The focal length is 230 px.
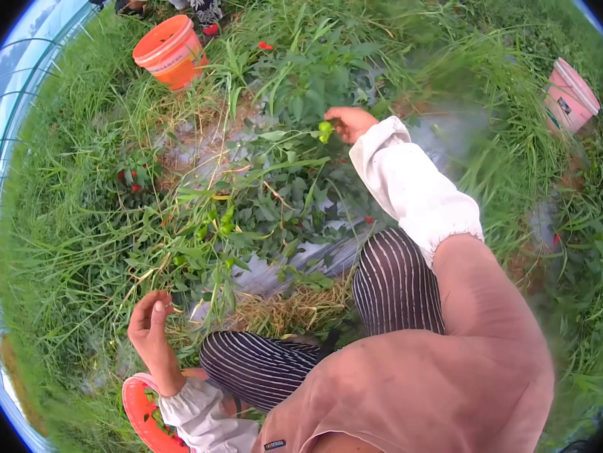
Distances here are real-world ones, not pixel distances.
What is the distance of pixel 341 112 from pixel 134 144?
1.08 meters

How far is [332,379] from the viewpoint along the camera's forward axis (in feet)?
0.82

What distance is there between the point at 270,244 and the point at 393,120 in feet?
1.40

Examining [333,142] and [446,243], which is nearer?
[446,243]

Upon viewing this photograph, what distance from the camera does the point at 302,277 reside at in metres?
0.67

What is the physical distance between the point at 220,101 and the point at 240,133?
185mm

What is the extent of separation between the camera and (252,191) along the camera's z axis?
27.59 inches

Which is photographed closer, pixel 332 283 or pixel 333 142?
pixel 333 142

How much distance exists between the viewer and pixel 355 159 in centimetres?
41.8

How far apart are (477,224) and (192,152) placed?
0.96 metres

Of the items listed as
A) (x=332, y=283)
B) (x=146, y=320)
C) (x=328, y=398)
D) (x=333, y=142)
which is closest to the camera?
(x=328, y=398)

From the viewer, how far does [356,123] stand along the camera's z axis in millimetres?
404

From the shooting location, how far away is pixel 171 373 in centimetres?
26.9

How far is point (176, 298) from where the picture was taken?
28.27 inches

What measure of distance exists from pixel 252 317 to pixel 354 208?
433 mm

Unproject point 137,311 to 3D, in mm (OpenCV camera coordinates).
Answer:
(-253, 130, 274)

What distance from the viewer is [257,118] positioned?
821mm

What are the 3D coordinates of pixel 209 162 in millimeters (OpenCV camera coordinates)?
(-351, -244, 813)

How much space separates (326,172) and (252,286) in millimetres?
402

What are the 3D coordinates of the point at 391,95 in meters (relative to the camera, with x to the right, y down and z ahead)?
(0.329, -0.486, 0.715)

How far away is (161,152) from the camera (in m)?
0.87

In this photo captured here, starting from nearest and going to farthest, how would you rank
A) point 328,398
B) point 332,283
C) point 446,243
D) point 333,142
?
point 328,398 < point 446,243 < point 333,142 < point 332,283
